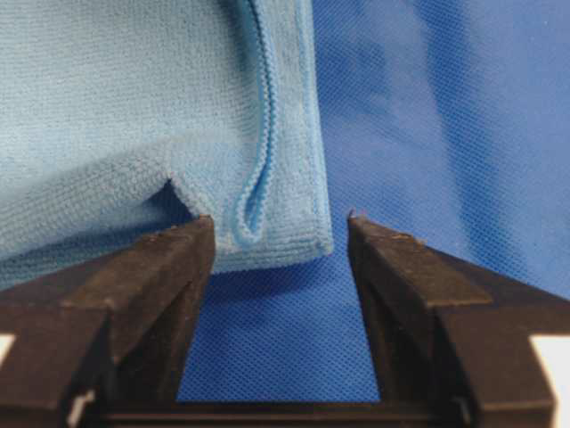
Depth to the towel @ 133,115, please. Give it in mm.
184
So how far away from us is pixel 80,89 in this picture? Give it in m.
0.187
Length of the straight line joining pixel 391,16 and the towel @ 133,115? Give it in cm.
9.6
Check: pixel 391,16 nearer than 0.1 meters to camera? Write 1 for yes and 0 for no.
0
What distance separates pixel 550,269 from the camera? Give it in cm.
17.7
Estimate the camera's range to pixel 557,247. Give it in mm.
178
